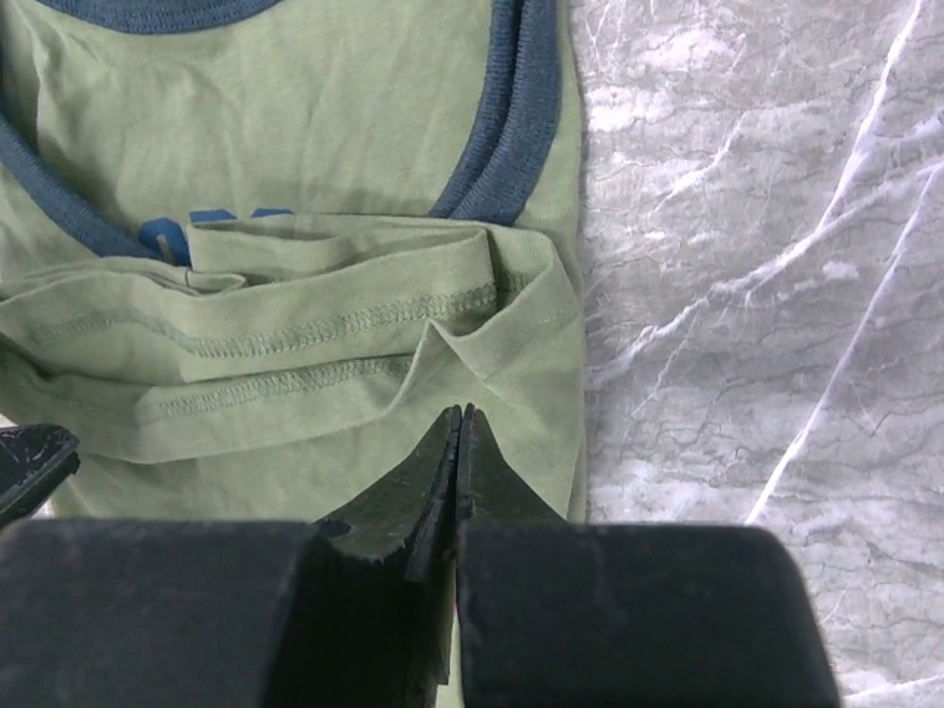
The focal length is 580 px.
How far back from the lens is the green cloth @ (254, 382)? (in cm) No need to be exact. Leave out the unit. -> 19
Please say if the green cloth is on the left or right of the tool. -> left
